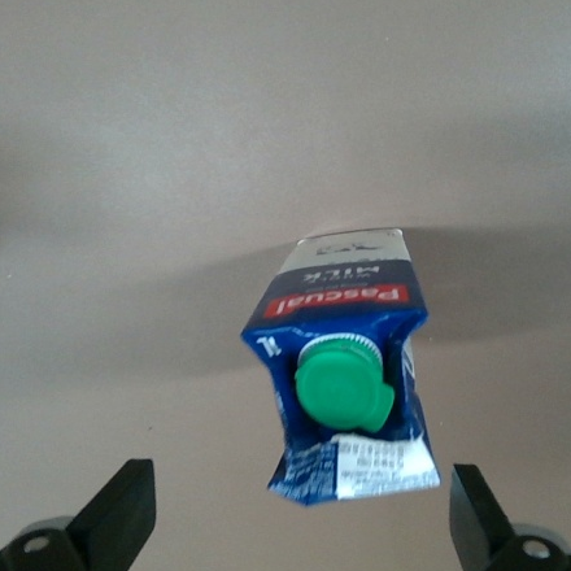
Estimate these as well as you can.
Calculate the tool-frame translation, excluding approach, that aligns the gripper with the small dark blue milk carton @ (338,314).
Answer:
1.1 cm right; 5.5 cm up.
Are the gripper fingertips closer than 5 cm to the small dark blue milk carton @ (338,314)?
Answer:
No.
